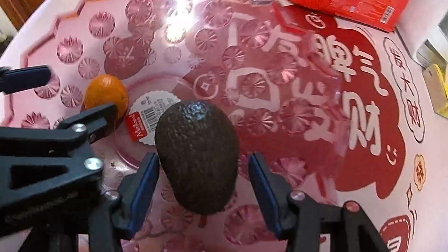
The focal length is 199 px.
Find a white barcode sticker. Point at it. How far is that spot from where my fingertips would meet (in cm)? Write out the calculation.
Where the fingertips would meet: pixel (205, 159), depth ≈ 12.9 cm
White barcode sticker: pixel (150, 108), depth ≈ 18.2 cm
Ahead = object depth − fingertip depth = 18.2 − 12.9 = 5.3 cm
Right of the fingertips ≈ -5.0 cm
Down from the fingertips ≈ -3.3 cm
Distance = √(ahead² + right² + down²) = √(5.3² + (-5.0)² + (-3.3)²) = 8.0 cm
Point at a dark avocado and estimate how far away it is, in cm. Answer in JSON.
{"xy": [198, 157], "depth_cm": 9.2}
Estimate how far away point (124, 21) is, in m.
0.19
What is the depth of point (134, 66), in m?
0.20
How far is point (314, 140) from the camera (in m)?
0.17
